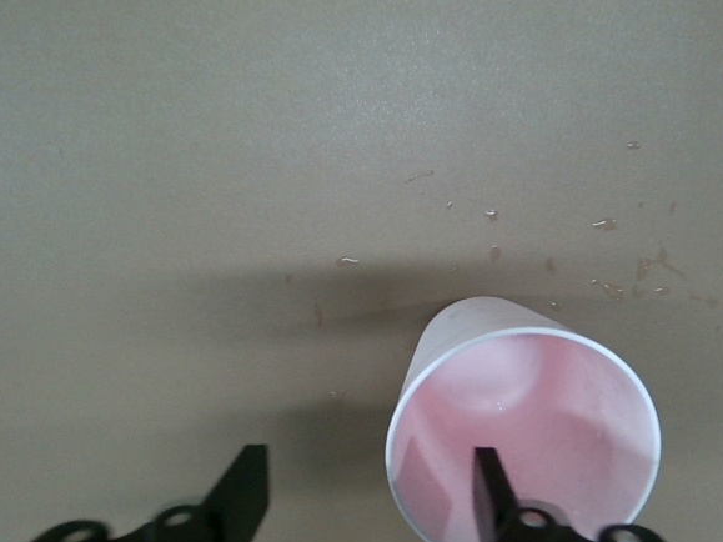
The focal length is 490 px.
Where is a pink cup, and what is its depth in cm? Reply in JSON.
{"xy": [501, 379], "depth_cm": 21.6}
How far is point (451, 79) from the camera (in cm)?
19.3
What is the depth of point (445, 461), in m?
0.183
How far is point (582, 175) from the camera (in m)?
0.200
